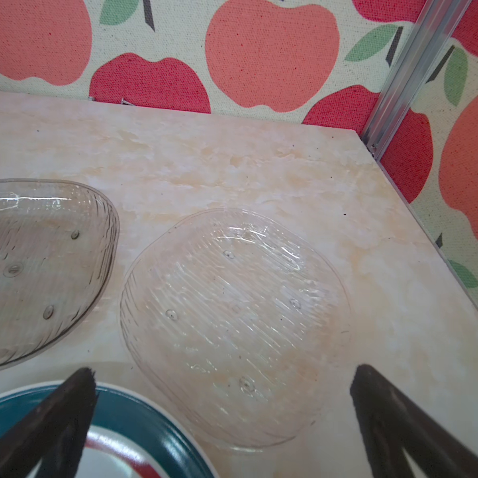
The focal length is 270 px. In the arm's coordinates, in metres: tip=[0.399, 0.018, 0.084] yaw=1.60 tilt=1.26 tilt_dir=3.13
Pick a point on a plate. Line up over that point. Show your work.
Plate: pixel (138, 443)
Where the gripper would land: (204, 432)
Gap right in the picture ≈ -0.033 m
Gap up in the picture ≈ -0.007 m
Picture right, in the arm's axes = (cos(yaw), sin(yaw)) = (cos(1.60), sin(1.60)) = (-0.029, 1.000)
Picture up, in the arm's axes = (-sin(yaw), cos(yaw)) = (-1.000, -0.029)
Move = gap right · picture right + gap up · picture up = -0.033 · (-0.029, 1.000) + (-0.007) · (-1.000, -0.029) = (0.008, -0.033) m
Target = tip + move = (0.399, 0.018) + (0.008, -0.033) = (0.407, -0.015) m
Length of the move = √(0.008² + (-0.033)²) = 0.034 m
Lined up to begin with (within 0.02 m)? 0.034 ≥ 0.02, so no
